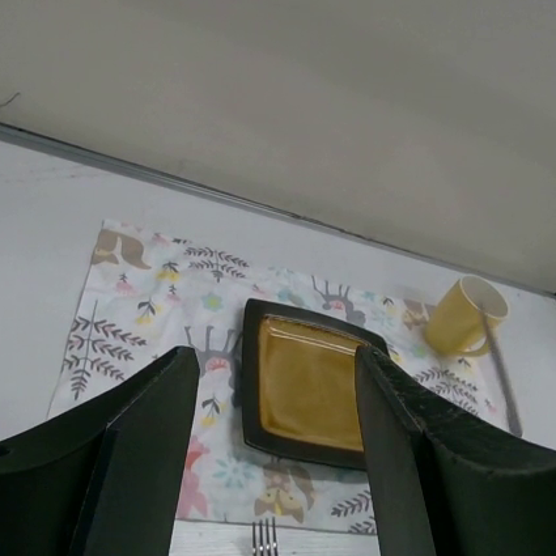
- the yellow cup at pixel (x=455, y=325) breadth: 2.9 inches
